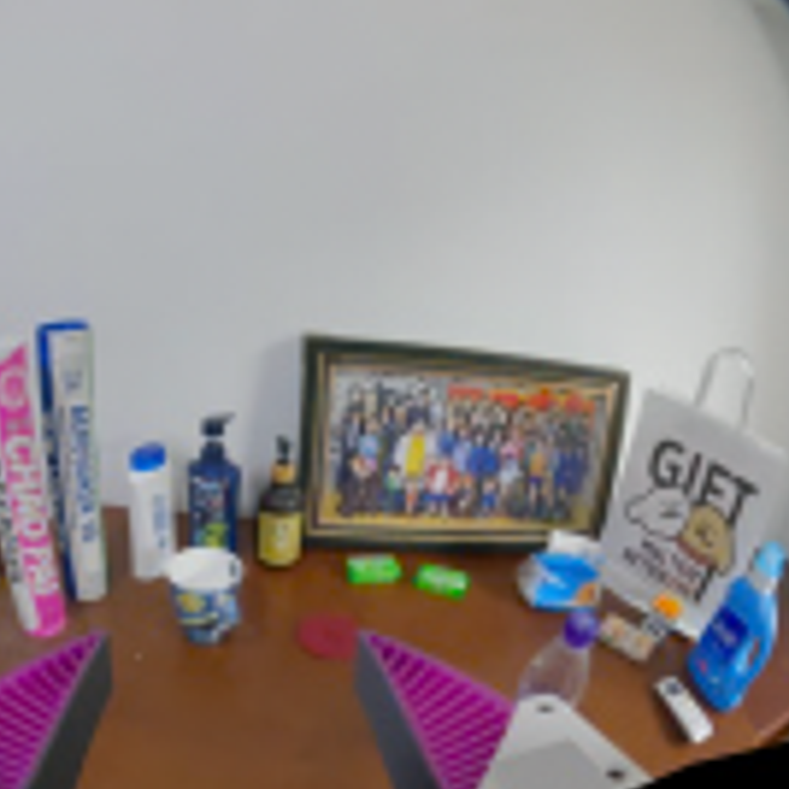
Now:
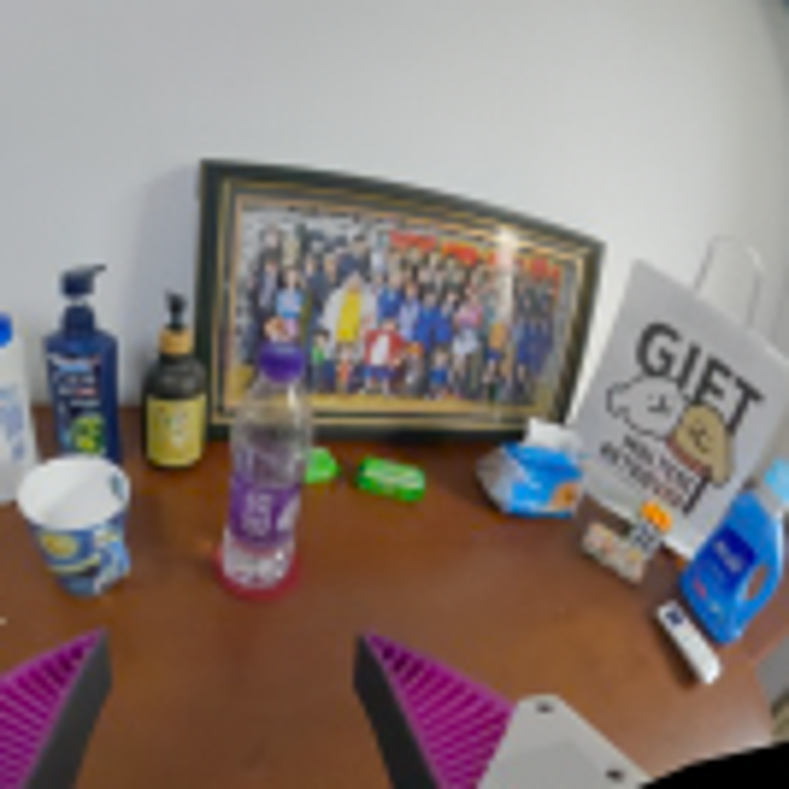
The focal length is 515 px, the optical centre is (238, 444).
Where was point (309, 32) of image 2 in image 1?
[381, 223]
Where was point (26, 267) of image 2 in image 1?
[178, 412]
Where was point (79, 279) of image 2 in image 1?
[215, 424]
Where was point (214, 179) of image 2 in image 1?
[313, 350]
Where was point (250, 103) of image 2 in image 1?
[339, 286]
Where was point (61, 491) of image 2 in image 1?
[191, 571]
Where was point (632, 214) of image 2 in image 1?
[664, 340]
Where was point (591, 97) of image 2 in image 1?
[619, 238]
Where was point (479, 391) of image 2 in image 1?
[523, 512]
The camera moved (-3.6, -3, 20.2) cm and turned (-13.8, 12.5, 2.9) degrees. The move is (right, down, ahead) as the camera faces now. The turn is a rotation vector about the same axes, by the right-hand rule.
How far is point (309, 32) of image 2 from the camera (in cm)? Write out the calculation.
In image 1: (381, 223)
Lens distortion: too large to triangulate
Depth by eye ≈ 46.9 cm
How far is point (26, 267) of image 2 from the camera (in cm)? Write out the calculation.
In image 1: (178, 412)
Lens distortion: too large to triangulate
Depth by eye ≈ 59.4 cm
